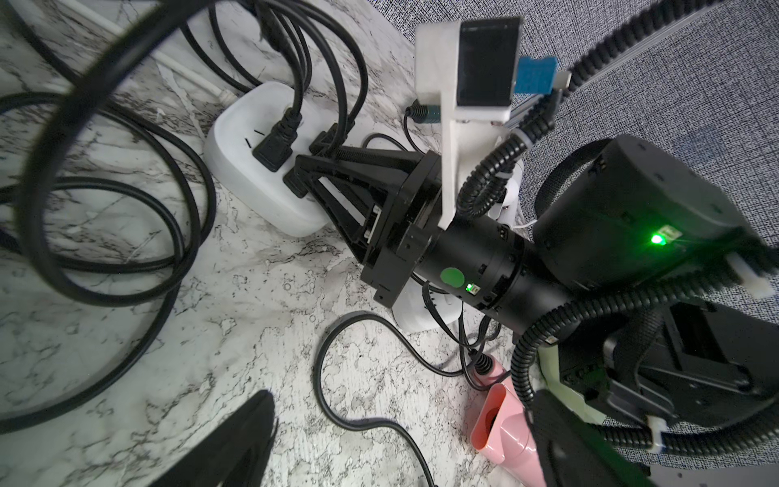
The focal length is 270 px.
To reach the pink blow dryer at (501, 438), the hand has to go right.
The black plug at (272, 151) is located 16.1 cm from the end effector's fingertips.
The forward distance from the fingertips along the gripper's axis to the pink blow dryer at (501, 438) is 11.0 cm.
